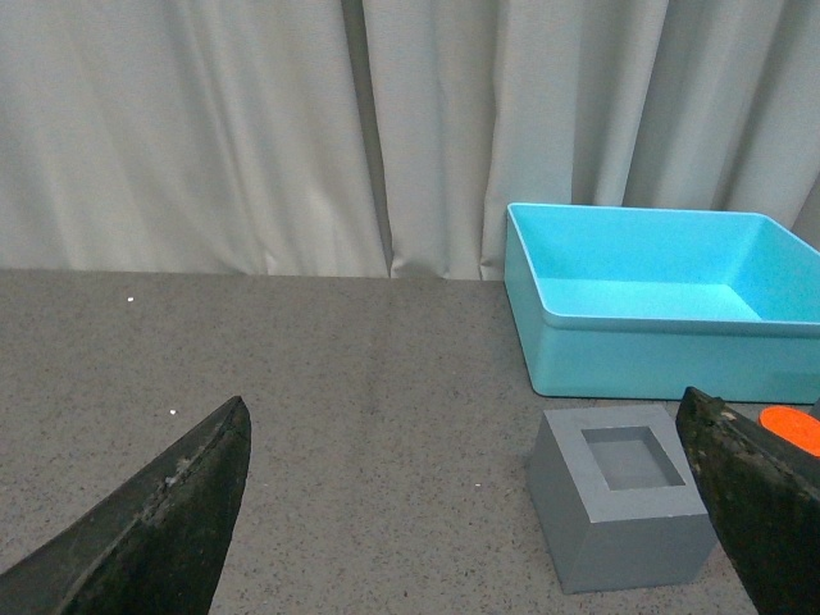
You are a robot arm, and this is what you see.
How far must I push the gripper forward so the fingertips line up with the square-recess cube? roughly 13.1 centimeters
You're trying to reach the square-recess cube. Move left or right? right
